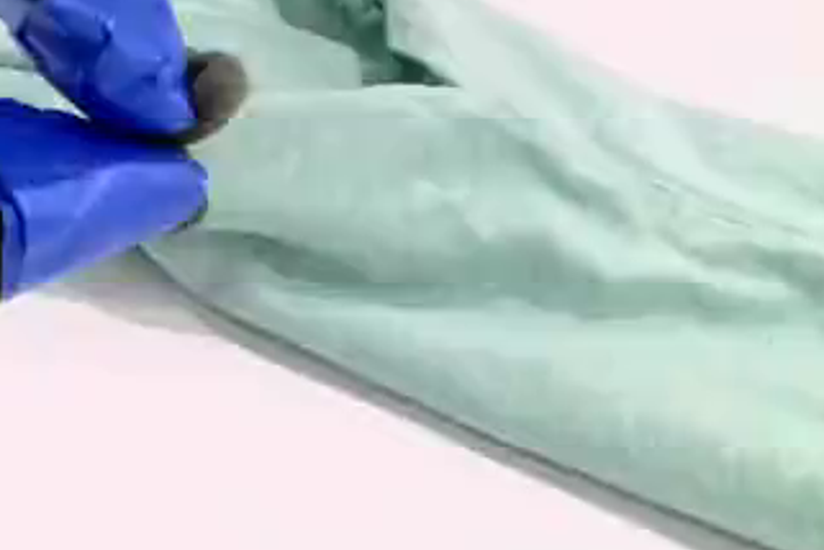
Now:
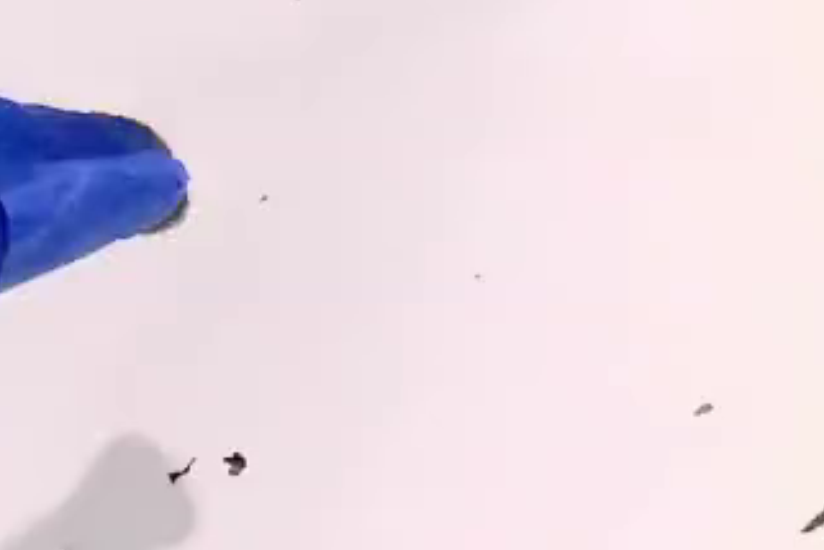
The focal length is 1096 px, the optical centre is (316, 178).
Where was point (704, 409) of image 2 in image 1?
out of view
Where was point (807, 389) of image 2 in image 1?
out of view
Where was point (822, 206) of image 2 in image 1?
out of view
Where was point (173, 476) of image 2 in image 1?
out of view
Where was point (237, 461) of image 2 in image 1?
out of view
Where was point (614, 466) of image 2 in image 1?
out of view
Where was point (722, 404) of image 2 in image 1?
out of view
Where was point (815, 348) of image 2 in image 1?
out of view
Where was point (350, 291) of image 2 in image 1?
out of view
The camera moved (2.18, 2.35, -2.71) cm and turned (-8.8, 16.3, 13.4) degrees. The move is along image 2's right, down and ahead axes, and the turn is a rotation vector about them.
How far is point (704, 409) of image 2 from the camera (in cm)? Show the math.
Match in image 1: out of view, so can't triangulate
Depth by eye ≈ 15.5 cm
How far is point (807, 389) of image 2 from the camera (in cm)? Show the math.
Match in image 1: out of view, so can't triangulate
Depth by eye ≈ 15.8 cm
